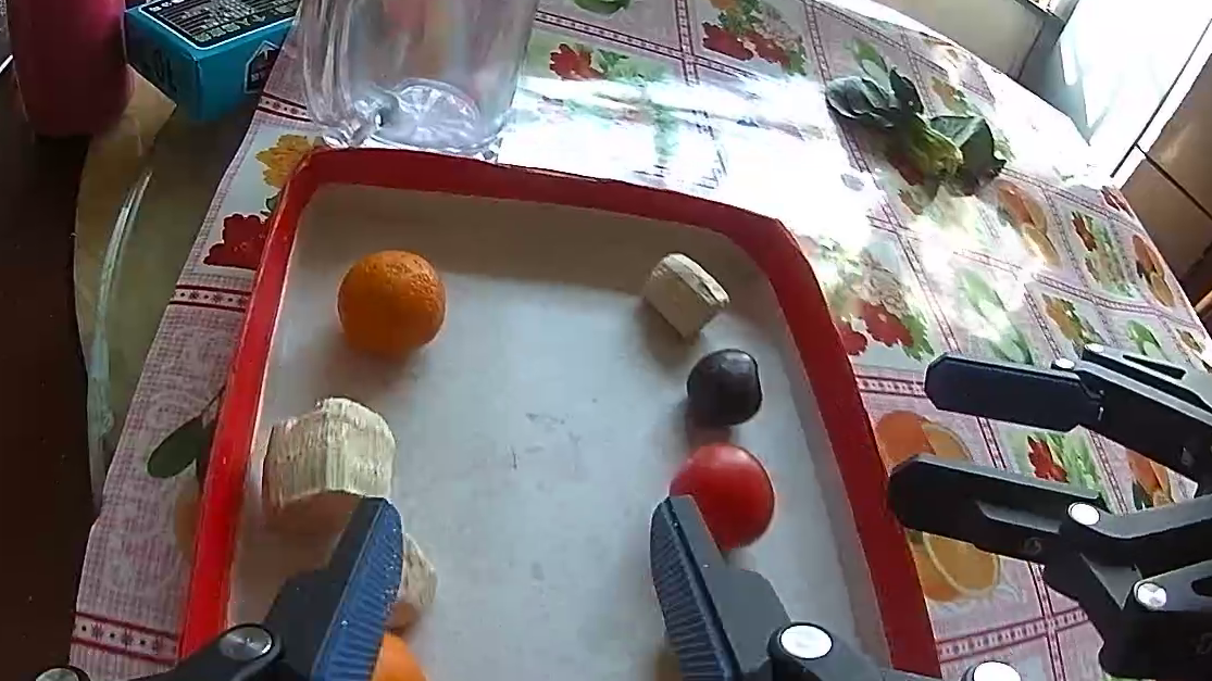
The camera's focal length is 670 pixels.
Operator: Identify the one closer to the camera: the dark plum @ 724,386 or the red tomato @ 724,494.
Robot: the red tomato
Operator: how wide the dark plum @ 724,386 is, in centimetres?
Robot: 2.7 centimetres
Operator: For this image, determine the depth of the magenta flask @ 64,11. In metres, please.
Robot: 0.248 metres
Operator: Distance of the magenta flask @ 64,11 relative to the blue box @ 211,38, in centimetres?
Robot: 9.0 centimetres
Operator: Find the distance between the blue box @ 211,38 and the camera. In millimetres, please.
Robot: 268 millimetres
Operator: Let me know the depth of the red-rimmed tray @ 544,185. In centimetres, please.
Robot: 25.9 centimetres
